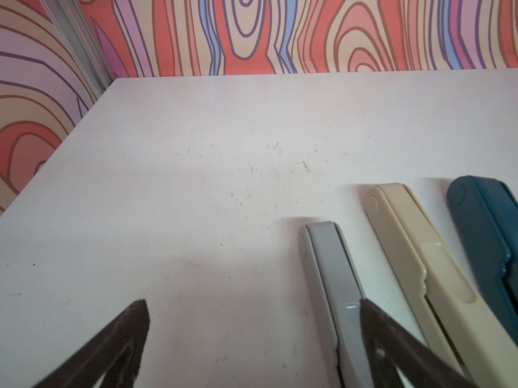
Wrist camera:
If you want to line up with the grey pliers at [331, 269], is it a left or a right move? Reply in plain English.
To bring the tool in line with the grey pliers at [331, 269], nudge it right.
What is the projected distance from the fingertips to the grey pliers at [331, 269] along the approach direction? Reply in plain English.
The along-axis distance from the fingertips to the grey pliers at [331, 269] works out to 44 millimeters.
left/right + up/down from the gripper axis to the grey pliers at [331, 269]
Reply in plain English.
The alignment correction needed for the grey pliers at [331, 269] in the tool frame is 54 millimeters to the right and 20 millimeters down.
